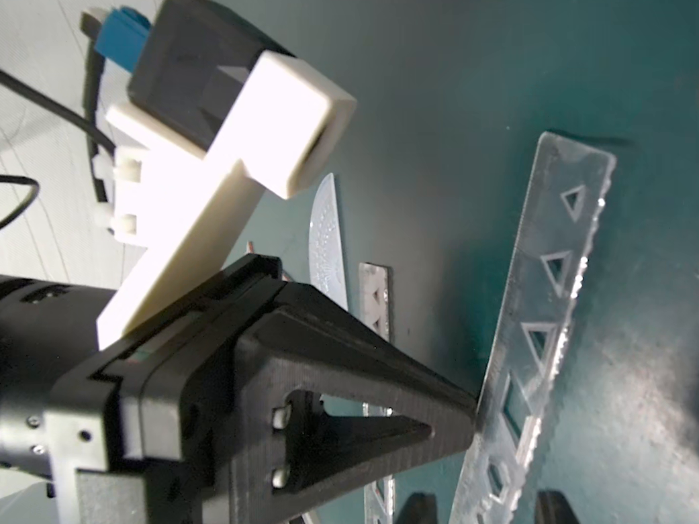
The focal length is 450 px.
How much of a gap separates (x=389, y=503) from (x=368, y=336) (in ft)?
0.36

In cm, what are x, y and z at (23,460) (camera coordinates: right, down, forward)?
(-9.7, 5.8, 17.2)

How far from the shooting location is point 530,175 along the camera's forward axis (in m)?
0.13

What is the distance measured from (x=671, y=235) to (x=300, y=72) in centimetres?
10.0

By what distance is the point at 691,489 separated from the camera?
0.09 m

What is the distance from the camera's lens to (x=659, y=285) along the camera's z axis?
95 mm

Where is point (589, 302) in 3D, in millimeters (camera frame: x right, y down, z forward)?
(66, 10, 113)

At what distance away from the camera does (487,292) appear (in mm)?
152

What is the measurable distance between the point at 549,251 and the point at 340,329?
74 millimetres

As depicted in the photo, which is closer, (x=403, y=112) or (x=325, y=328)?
(x=325, y=328)

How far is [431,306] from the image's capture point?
187mm

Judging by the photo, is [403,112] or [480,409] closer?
[480,409]

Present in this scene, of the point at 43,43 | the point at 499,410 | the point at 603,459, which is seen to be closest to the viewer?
the point at 603,459

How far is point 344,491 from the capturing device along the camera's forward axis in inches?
6.16

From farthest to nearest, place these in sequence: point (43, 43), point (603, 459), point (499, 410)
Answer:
1. point (43, 43)
2. point (499, 410)
3. point (603, 459)

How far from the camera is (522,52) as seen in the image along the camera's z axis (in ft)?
0.44

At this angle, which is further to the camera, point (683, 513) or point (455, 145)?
point (455, 145)

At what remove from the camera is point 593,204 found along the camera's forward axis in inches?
4.39

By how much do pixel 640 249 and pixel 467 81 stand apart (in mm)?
89

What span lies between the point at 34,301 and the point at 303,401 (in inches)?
3.88

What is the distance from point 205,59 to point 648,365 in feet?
0.44

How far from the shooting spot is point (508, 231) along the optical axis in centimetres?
14.2

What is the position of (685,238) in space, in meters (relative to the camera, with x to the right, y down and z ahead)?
(0.077, -0.005, 0.088)
